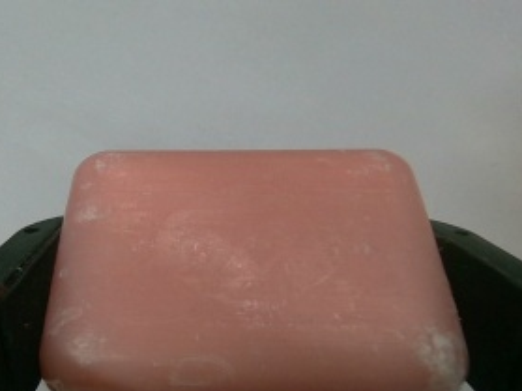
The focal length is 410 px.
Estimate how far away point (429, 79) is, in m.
0.180
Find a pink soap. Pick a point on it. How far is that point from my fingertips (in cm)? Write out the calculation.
Where the fingertips would meet: at (237, 248), depth ≈ 11.2 cm
Pink soap: at (251, 292), depth ≈ 6.9 cm
Ahead = object depth - fingertip depth = 6.9 - 11.2 = -4.3 cm
Right of the fingertips ≈ -0.1 cm
Down from the fingertips ≈ 0.5 cm
Straight-line distance = sqrt(ahead^2 + right^2 + down^2) = sqrt((-4.3)^2 + (-0.1)^2 + 0.5^2) = 4.3 cm
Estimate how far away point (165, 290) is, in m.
0.070
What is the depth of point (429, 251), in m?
0.073
